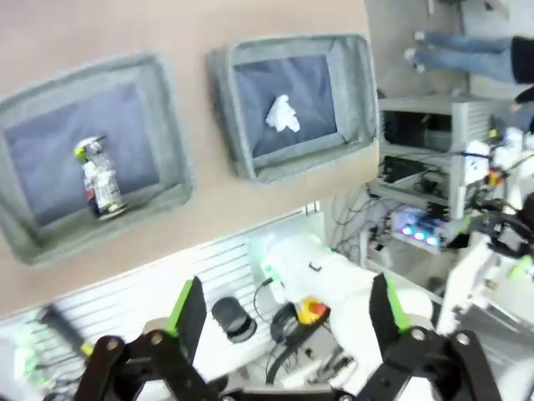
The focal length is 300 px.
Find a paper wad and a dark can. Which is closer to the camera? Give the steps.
Paper wad: pixel (283, 113), depth ≈ 50.3 cm
Dark can: pixel (96, 175), depth ≈ 35.9 cm
Compare the depths: 35.9 < 50.3
Answer: dark can
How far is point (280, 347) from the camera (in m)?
0.911
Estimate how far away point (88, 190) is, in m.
0.366
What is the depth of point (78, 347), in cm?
53.8
